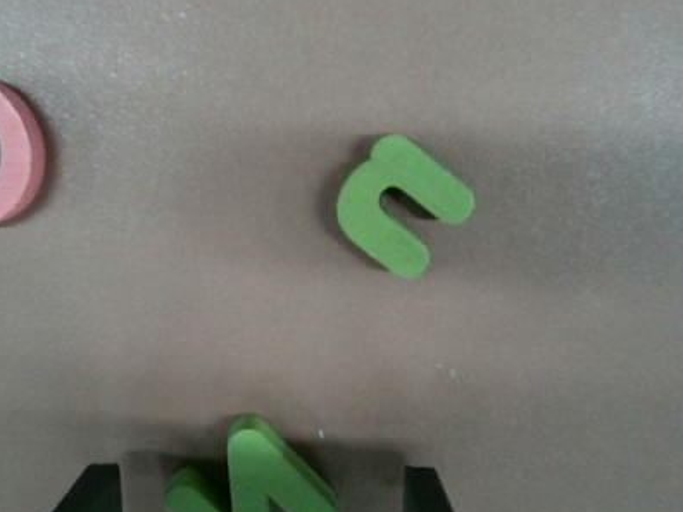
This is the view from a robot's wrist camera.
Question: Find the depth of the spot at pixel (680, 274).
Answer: around 15.1 cm

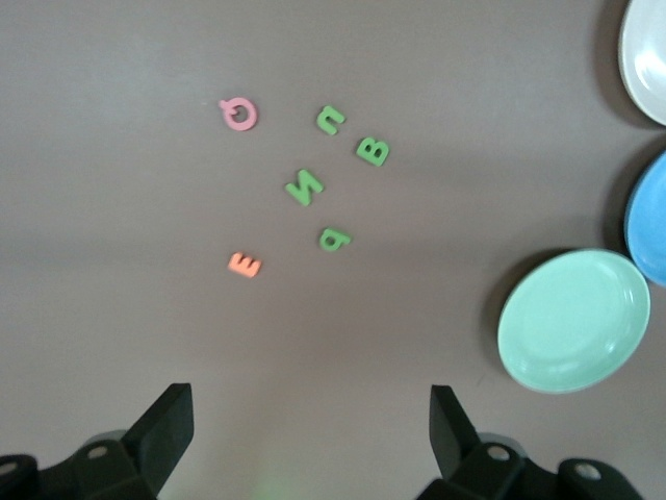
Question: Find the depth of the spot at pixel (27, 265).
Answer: around 45.8 cm

